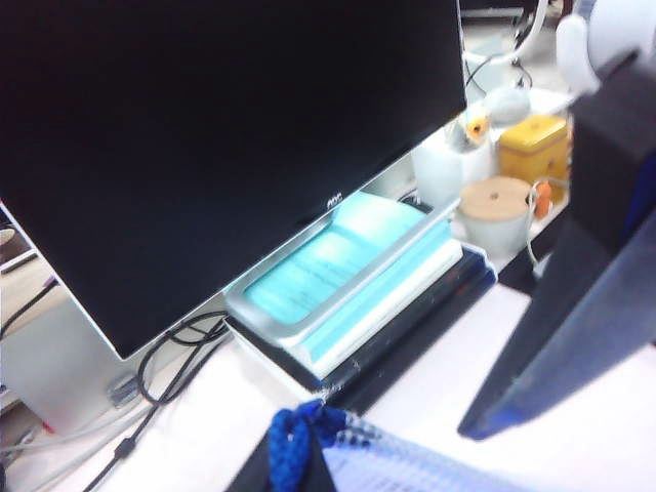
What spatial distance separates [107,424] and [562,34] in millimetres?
863

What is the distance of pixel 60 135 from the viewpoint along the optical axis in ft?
1.05

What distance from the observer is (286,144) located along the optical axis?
45.1 cm

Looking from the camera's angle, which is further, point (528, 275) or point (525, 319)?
point (528, 275)

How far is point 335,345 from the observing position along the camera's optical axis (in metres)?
0.51

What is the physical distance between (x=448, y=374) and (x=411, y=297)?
9.7cm

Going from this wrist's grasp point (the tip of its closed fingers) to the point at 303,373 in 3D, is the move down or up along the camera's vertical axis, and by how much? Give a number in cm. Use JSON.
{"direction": "down", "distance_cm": 10.2}

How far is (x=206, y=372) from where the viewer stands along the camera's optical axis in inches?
24.30

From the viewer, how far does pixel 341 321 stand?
1.654 ft

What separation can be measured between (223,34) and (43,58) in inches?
5.25

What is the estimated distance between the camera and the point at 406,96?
0.55 metres

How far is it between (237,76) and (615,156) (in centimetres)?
35.8

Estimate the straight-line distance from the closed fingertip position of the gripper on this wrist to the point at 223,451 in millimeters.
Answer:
477

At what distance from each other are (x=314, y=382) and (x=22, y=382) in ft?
1.08

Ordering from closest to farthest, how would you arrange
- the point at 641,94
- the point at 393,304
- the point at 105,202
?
the point at 641,94 < the point at 105,202 < the point at 393,304

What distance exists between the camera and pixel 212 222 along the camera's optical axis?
1.391ft

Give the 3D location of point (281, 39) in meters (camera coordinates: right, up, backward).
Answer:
(-0.049, 0.183, -0.411)

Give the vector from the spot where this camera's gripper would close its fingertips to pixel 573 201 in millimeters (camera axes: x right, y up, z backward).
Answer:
(62, 48, -9)

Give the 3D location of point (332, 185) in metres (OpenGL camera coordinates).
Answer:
(-0.005, 0.069, -0.513)

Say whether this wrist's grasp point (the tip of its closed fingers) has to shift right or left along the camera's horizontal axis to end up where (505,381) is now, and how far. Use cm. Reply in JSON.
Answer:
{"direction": "right", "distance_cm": 4.6}

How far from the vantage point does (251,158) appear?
0.43m

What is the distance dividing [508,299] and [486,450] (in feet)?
0.68

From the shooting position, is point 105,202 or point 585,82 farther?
point 585,82

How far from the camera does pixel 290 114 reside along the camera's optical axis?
1.456ft

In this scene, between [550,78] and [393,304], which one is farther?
[550,78]

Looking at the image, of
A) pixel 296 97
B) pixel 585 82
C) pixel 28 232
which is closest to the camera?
pixel 28 232

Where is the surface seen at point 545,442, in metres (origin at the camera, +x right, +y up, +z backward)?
(0.198, -0.185, -0.444)
